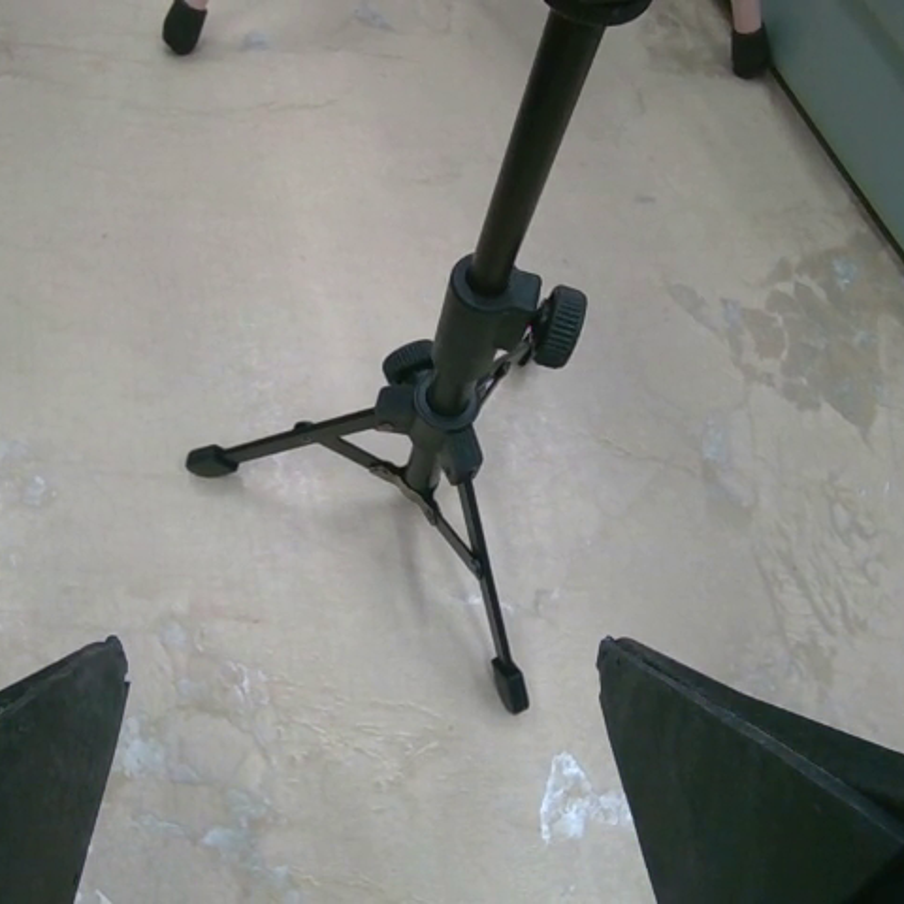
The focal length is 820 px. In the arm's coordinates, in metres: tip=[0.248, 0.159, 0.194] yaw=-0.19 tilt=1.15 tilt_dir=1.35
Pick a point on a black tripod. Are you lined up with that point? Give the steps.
Black tripod: at (501, 328)
Where the gripper would land, going straight down: (330, 747)
Offset right in the image ≈ 0.040 m
Offset up in the image ≈ 0.094 m
Image right, in the arm's axes = (cos(yaw), sin(yaw)) = (cos(-0.19), sin(-0.19)) = (0.982, -0.189)
Image up, in the arm's axes = (-sin(yaw), cos(yaw)) = (0.189, 0.982)
Move = offset right * image right + offset up * image up = 0.040 * (0.982, -0.189) + 0.094 * (0.189, 0.982) = (0.057, 0.085) m
Target = tip + move = (0.248, 0.159) + (0.057, 0.085) = (0.305, 0.244) m
Distance to move = sqrt(0.057^2 + 0.085^2) = 0.102 m
Lined up (within 0.02 m)? 0.102 >= 0.02, so no
